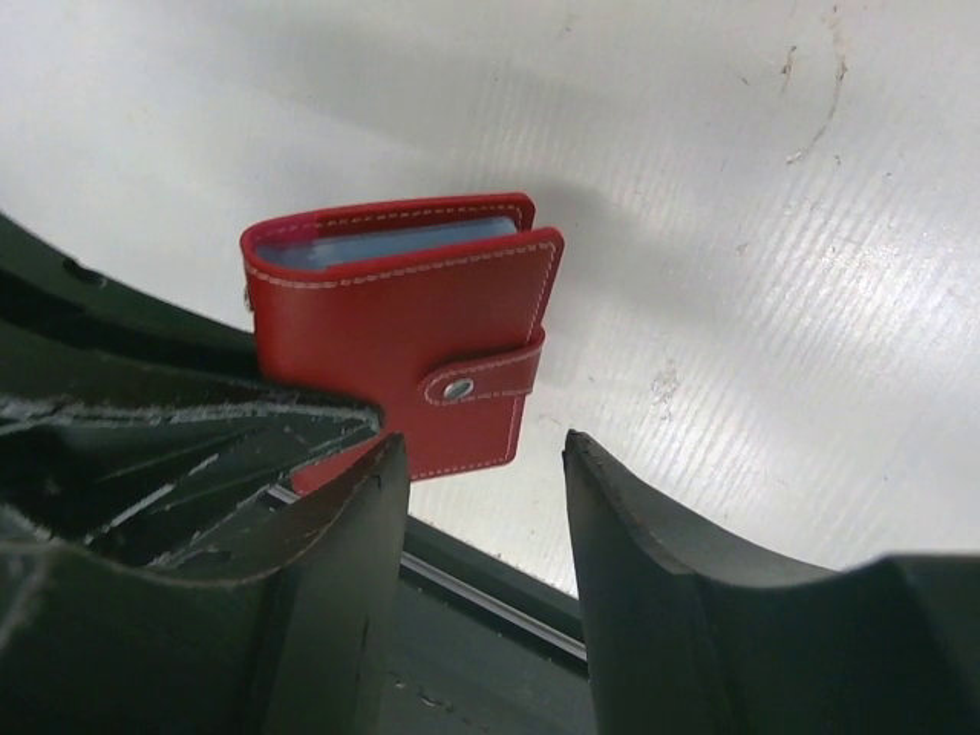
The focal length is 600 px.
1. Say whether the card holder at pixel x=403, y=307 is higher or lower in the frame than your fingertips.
Higher
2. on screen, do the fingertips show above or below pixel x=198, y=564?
Above
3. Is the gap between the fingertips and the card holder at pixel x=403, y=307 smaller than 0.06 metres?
Yes
